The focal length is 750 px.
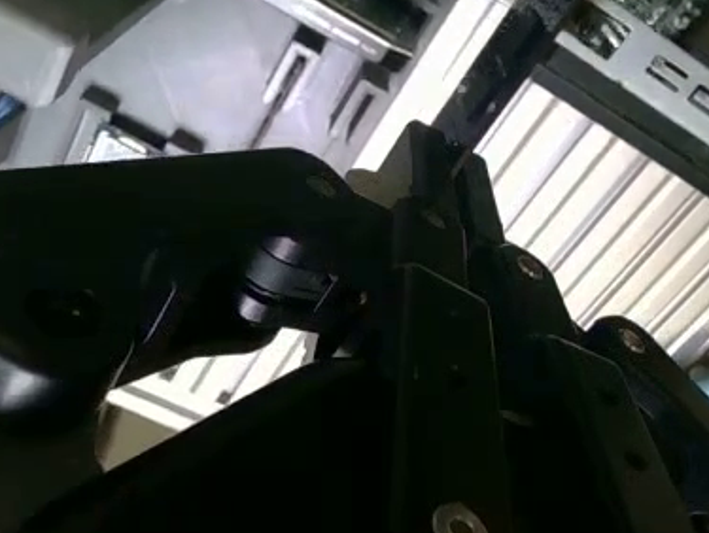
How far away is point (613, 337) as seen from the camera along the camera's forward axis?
0.112 metres

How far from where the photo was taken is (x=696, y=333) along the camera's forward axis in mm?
445

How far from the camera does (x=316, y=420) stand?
0.264 feet

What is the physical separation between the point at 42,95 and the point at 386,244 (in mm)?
172

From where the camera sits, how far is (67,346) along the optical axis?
7.1 cm

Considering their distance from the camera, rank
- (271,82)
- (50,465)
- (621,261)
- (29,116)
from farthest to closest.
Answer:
1. (621,261)
2. (29,116)
3. (271,82)
4. (50,465)

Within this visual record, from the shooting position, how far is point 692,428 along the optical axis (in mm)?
99

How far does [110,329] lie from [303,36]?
0.289m

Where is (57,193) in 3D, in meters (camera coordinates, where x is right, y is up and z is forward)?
(-0.033, 0.008, 0.086)

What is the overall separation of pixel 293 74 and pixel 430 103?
0.238ft

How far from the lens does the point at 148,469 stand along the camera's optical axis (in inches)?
2.70

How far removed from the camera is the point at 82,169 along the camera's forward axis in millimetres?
92

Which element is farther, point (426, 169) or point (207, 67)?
point (207, 67)

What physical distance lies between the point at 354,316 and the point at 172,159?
0.033 meters

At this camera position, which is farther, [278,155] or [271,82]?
[271,82]

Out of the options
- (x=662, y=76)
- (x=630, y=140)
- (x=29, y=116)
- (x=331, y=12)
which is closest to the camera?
(x=662, y=76)

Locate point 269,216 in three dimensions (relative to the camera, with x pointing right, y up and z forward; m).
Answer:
(-0.011, 0.007, 0.100)

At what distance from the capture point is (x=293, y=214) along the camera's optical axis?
0.103 metres

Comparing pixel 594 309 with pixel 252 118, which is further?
pixel 594 309

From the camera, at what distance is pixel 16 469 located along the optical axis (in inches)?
2.69

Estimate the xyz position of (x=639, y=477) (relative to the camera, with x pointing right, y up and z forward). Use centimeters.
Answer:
(3.0, -2.2, 7.8)
